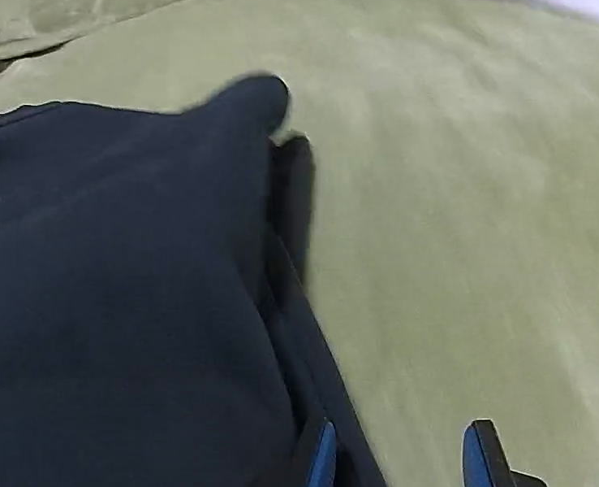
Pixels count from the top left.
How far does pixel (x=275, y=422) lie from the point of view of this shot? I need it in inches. 5.4 inches
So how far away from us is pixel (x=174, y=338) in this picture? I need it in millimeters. 152 millimeters
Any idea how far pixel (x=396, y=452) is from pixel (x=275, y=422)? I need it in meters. 0.042 meters
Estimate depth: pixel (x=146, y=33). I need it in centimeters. 43.9 centimeters
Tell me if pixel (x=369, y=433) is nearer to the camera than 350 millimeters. yes
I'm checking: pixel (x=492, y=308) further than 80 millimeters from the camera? yes
